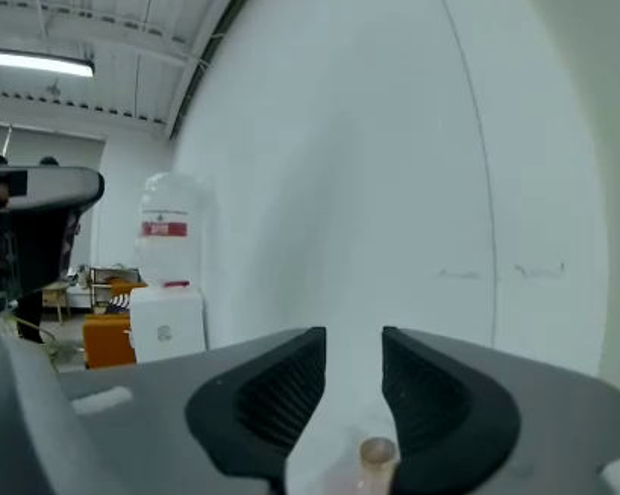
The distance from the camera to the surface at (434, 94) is 19 centimetres.
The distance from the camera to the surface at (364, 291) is 28 centimetres.
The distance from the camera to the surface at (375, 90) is 25 centimetres.
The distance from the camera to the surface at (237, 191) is 65 centimetres.
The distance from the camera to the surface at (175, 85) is 221 centimetres.
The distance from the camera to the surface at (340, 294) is 31 centimetres.
